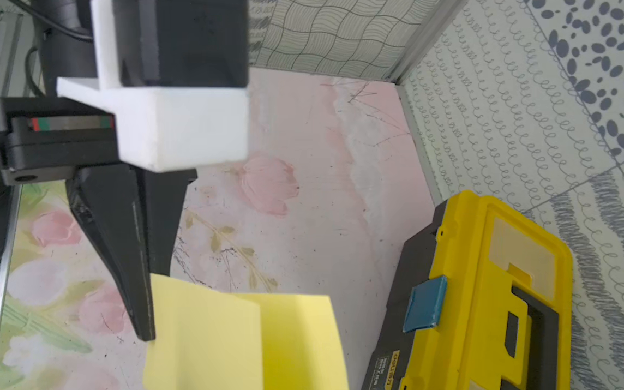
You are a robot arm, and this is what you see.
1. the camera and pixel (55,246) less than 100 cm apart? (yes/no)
yes
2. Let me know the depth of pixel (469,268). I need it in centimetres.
47.2 cm or so.
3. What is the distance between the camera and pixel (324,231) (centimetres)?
Approximately 63.1 cm.
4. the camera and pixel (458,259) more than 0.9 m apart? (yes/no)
no
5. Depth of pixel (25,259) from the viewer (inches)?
Roughly 16.8 in from the viewpoint.
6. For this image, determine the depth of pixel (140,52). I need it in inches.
Looks like 3.3 in.
